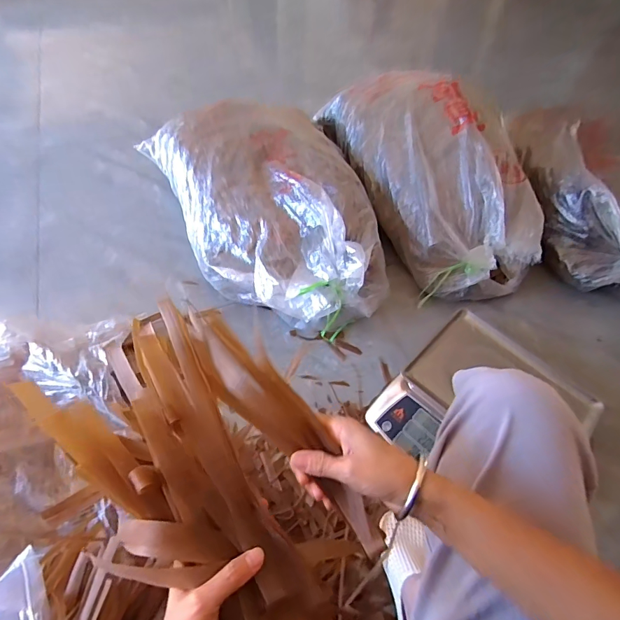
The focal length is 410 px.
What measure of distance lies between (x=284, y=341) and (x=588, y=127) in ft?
4.017

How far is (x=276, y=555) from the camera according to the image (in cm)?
35.8

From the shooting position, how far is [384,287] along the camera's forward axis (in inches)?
37.43

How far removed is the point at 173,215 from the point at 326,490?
100.2 centimetres

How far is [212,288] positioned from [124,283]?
0.707 feet

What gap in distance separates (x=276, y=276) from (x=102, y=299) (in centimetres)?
43.1

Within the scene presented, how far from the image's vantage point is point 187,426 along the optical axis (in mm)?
391

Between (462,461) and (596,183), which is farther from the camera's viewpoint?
(596,183)

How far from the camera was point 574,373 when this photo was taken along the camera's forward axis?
0.981 metres

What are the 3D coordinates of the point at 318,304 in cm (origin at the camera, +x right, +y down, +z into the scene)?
(1.7, -1.1, 85.6)

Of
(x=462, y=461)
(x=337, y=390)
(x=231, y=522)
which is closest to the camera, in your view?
(x=231, y=522)

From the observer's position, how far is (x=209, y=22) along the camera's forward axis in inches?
71.00

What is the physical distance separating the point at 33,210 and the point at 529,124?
1.502 m

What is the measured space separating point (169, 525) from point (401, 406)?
0.580 metres

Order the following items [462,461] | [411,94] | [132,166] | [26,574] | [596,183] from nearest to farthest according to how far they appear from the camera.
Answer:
1. [462,461]
2. [26,574]
3. [596,183]
4. [411,94]
5. [132,166]

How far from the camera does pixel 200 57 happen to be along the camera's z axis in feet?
5.633

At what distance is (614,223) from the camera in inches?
39.60

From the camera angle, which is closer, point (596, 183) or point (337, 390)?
point (337, 390)

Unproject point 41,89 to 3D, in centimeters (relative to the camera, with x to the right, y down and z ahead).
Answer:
(-99.5, -81.9, 153.4)

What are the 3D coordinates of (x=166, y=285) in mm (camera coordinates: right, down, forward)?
(-360, -61, 1041)

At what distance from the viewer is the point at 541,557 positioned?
0.329 m

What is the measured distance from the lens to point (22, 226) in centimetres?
110.6

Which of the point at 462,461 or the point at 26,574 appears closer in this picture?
the point at 462,461
